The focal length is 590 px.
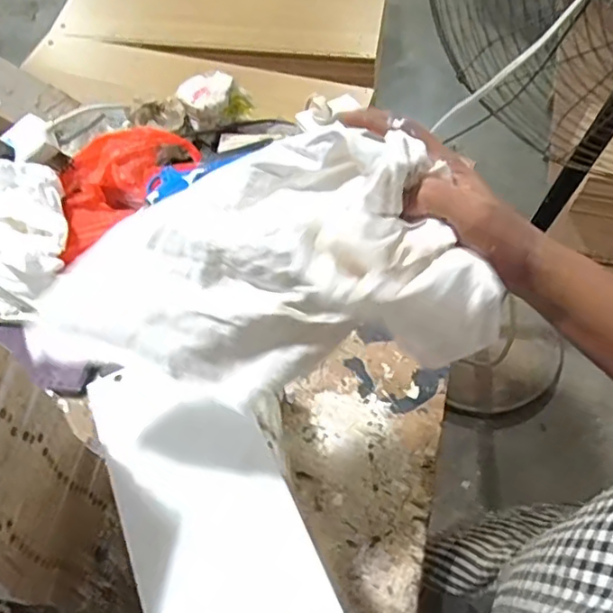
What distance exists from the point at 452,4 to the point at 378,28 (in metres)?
0.87

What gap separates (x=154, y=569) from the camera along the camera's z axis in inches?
17.60

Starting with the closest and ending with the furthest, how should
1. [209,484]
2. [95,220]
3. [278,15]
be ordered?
[209,484], [95,220], [278,15]

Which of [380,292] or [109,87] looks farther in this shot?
[109,87]

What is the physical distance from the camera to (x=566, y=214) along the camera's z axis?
142.4cm

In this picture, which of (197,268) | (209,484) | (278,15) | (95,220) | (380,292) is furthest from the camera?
(278,15)

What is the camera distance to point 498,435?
4.351ft

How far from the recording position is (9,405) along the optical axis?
0.41 m

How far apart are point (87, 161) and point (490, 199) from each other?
519mm

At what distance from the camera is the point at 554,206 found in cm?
100.6

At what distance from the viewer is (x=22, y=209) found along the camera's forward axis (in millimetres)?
654

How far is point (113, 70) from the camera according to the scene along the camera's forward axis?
1374 millimetres

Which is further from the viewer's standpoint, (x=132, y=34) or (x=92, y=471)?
(x=132, y=34)

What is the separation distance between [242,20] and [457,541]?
1.31 meters

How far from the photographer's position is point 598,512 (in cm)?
28.5

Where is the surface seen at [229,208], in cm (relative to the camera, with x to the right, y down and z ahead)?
(-5.0, -6.4, 38.6)

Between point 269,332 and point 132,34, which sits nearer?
point 269,332

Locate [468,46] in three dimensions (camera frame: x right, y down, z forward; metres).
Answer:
(0.201, -0.322, 0.735)

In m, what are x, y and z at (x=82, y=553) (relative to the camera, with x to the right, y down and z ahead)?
(-0.216, 0.237, 0.571)

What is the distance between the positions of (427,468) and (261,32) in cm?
122.7

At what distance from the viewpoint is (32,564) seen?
45.7 centimetres

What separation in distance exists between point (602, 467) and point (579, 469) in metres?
0.05

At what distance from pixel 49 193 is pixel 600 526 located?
0.63m
